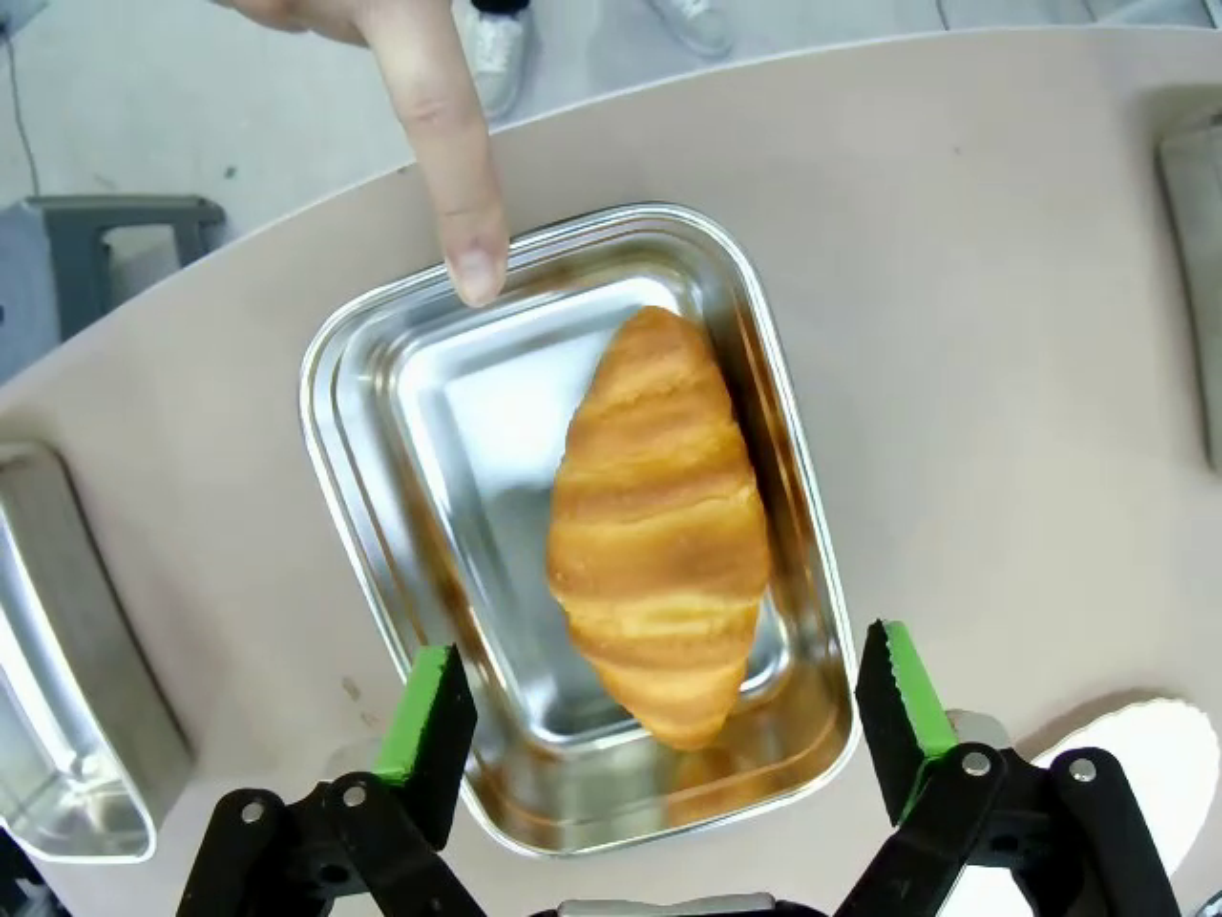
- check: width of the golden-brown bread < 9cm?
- yes
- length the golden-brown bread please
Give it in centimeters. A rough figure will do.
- Roughly 12cm at its longest.
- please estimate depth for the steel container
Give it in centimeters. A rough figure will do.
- The camera is 21cm from the steel container.
